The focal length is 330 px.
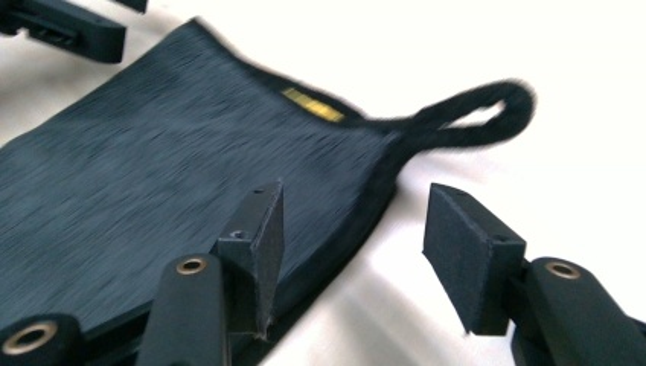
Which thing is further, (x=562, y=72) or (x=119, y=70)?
(x=119, y=70)

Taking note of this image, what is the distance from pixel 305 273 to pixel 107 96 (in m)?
0.169

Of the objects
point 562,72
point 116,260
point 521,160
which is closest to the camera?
point 116,260

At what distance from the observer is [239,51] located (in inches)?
9.09

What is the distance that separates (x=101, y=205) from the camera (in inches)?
6.04

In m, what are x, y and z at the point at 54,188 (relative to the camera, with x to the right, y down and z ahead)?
(-0.133, 0.003, 0.163)

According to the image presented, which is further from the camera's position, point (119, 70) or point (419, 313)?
point (119, 70)

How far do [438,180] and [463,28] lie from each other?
0.125 metres

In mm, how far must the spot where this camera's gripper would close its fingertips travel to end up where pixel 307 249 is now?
29

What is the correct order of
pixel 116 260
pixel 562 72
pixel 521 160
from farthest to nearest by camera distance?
pixel 562 72 → pixel 521 160 → pixel 116 260

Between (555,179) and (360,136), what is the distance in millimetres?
92

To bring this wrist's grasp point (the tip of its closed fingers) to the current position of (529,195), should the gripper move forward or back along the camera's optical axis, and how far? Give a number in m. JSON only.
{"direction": "forward", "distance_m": 0.035}

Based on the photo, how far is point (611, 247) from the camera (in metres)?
0.131

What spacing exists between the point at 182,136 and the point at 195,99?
29 mm

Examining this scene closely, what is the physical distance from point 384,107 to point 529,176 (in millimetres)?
80

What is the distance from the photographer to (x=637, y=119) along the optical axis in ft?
0.535

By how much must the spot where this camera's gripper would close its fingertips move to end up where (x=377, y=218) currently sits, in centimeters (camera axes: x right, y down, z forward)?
(1.4, 0.9, 2.9)

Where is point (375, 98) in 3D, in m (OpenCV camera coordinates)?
(0.031, -0.049, 0.191)

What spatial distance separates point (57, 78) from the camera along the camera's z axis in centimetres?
23.8

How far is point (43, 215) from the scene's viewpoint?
0.151 meters

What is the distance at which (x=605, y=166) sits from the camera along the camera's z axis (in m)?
0.151

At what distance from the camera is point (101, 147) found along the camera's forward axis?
0.573 ft

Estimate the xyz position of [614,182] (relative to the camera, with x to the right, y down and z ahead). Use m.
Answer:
(0.130, 0.000, 0.146)

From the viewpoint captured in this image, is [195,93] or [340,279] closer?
[340,279]

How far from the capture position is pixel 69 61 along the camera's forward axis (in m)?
0.250

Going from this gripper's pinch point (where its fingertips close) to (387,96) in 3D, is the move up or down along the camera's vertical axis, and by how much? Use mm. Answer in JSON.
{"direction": "up", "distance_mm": 56}

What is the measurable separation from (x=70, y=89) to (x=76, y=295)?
0.183 metres
